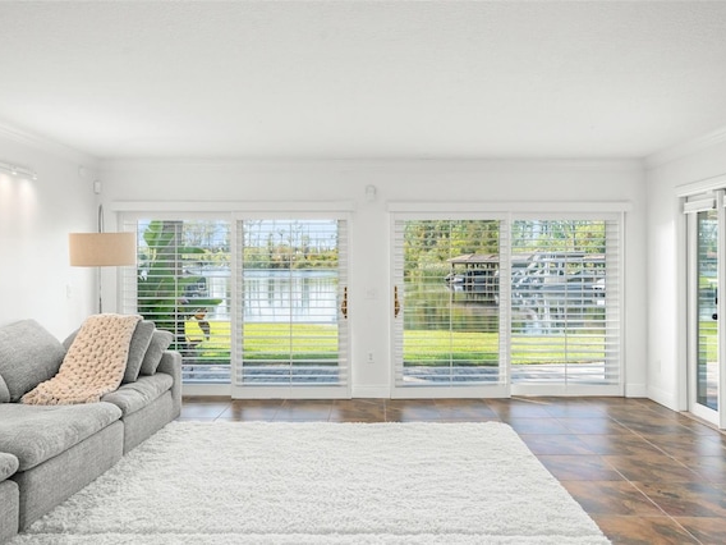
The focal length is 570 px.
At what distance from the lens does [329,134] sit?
479 centimetres

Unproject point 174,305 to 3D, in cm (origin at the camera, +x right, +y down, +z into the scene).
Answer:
(-196, 34, 602)

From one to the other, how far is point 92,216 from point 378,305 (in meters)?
3.06

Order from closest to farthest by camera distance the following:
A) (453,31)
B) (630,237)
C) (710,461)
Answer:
1. (453,31)
2. (710,461)
3. (630,237)

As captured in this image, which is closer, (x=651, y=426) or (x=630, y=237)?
(x=651, y=426)

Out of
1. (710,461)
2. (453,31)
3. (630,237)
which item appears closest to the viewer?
(453,31)

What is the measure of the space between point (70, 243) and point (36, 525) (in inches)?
104

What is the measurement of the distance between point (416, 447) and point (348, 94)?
2.53m

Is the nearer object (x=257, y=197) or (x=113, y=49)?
(x=113, y=49)

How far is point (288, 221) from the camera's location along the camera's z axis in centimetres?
593

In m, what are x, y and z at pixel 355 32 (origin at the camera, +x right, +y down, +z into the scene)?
(-0.03, -1.13, 2.72)

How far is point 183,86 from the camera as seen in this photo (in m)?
3.53

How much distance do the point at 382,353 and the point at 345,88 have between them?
3.09m

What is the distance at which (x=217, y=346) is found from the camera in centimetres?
601

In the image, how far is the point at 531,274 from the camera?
5962 mm

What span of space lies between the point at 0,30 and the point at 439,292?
425 centimetres

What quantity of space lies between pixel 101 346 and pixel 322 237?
94.4 inches

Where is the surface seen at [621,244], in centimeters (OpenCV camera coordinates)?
(269, -29, 591)

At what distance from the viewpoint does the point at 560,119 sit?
427cm

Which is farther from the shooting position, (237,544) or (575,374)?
(575,374)

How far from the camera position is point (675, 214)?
5.30m

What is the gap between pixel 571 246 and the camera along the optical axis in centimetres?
593

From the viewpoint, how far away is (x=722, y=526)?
9.64 feet
